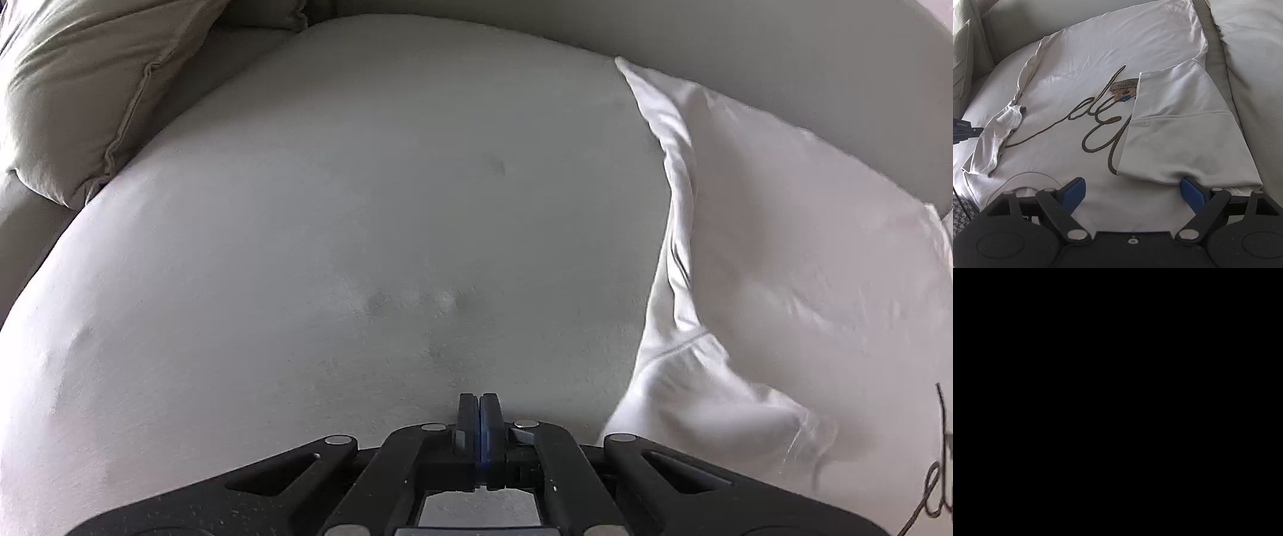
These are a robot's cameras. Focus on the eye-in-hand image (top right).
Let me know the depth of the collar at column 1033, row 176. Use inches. It's about 8.3 in away.
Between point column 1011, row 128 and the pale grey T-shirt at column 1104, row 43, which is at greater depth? I think the pale grey T-shirt at column 1104, row 43.
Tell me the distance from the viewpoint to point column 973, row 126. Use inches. It's about 16.2 in away.
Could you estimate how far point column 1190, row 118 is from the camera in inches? I'd say 7.0 in.
